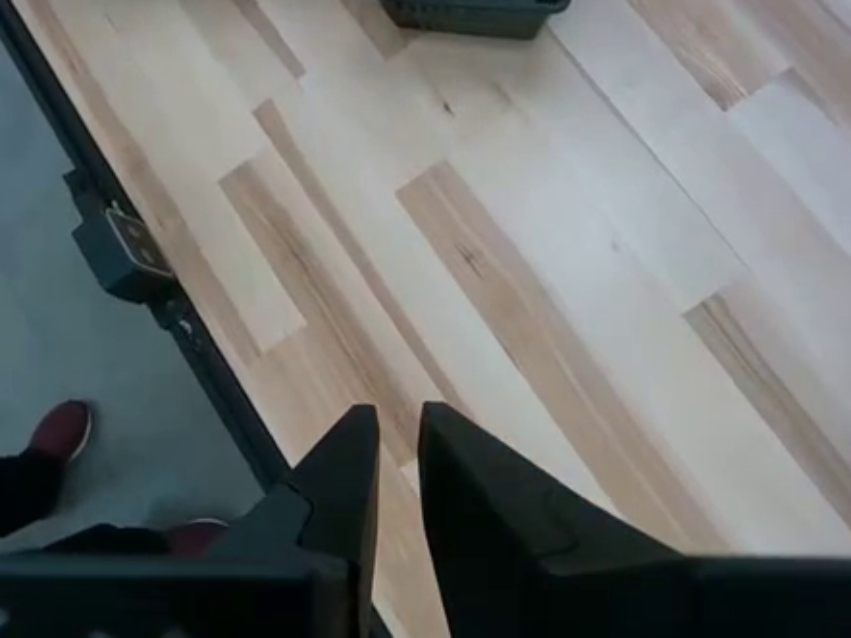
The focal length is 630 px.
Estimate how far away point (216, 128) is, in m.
0.41
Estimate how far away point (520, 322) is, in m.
0.35
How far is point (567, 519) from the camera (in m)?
0.07
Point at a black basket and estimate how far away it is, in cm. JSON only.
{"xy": [501, 18], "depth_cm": 34.3}
